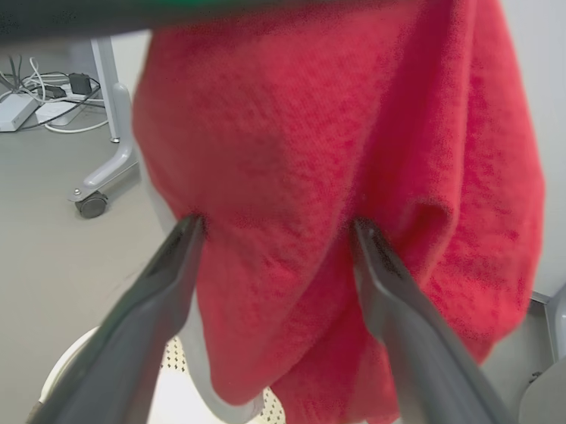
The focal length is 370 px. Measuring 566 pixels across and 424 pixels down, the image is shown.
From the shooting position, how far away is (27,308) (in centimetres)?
63.7

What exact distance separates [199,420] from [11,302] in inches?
15.97

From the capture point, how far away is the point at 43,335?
60.5 cm

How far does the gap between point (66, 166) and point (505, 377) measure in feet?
3.498

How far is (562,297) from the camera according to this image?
0.636 m

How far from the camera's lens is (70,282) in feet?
2.254

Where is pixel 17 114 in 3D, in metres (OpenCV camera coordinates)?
(-0.775, -0.284, 1.054)

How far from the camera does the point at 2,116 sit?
1050 millimetres

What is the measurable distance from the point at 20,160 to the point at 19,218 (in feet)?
0.788

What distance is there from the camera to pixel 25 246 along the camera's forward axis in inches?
29.03

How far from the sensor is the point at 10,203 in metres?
0.825

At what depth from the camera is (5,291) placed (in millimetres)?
658

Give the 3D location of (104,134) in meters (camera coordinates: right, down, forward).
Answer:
(-0.521, -0.226, 1.068)

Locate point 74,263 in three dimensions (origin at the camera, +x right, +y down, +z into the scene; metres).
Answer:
(-0.409, 0.100, 0.719)

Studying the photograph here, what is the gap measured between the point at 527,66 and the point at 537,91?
37mm

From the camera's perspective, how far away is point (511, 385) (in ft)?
2.011
